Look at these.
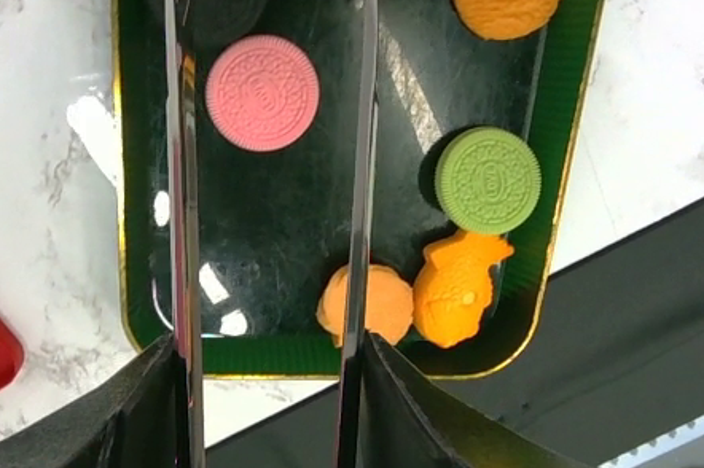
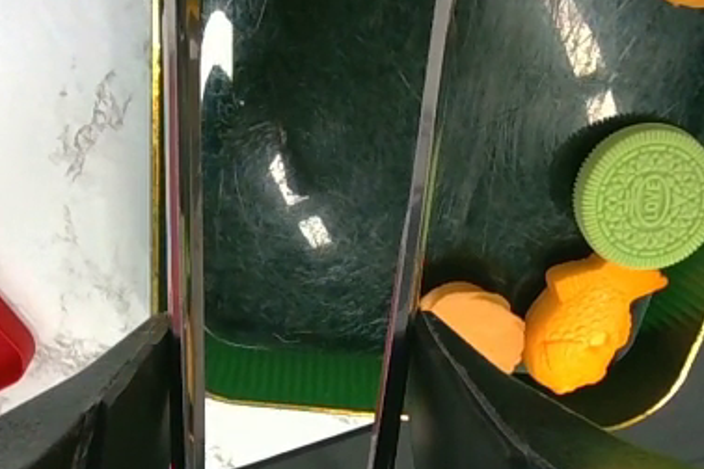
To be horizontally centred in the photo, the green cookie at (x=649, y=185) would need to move left.
